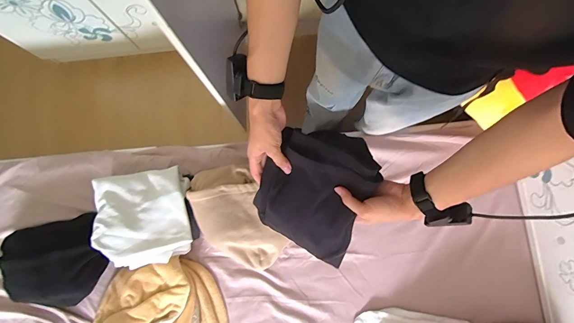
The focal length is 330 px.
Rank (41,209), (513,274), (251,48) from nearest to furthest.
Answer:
(251,48)
(513,274)
(41,209)

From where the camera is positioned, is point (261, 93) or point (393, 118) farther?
point (393, 118)

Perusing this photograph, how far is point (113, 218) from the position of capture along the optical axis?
0.834m

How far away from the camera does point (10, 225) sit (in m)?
0.948

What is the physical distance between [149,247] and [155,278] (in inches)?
3.49

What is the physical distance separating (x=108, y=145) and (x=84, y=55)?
0.402m

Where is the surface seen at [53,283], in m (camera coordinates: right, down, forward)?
(-0.587, 0.307, 0.818)

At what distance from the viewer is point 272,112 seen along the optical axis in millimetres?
522

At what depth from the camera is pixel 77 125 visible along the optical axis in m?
1.455

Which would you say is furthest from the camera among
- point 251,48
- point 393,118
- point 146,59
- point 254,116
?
point 146,59

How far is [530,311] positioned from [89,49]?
1.777 meters

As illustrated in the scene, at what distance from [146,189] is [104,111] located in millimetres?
804

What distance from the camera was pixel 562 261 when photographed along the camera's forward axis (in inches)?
29.06

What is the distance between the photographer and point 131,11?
3.905 ft

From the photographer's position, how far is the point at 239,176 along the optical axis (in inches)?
34.36

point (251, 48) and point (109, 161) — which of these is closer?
point (251, 48)

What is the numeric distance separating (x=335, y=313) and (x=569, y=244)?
1.867 feet

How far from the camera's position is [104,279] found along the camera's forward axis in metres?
0.893

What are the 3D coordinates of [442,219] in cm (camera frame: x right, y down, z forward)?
(23.3, 8.8, 48.9)

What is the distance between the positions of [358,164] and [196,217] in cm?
47.6

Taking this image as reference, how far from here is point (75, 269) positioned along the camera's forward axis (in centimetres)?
83.5

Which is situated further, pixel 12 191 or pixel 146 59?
pixel 146 59

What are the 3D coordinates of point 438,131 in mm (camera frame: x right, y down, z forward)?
(430, -86, 923)
